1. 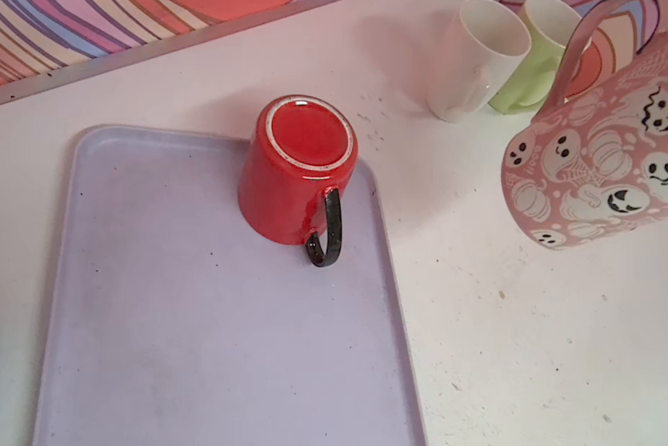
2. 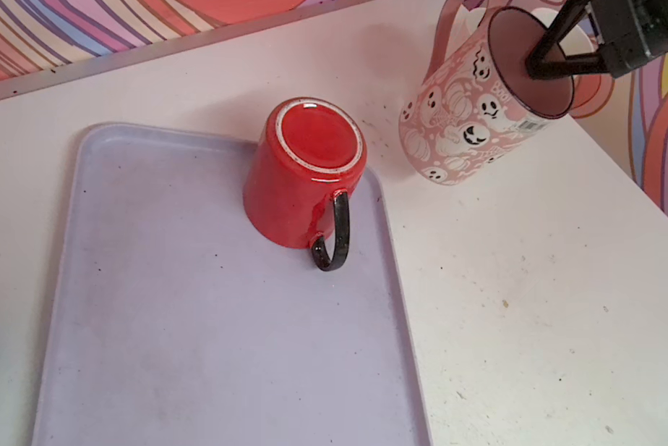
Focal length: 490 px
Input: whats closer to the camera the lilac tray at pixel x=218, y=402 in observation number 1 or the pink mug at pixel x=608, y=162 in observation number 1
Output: the pink mug
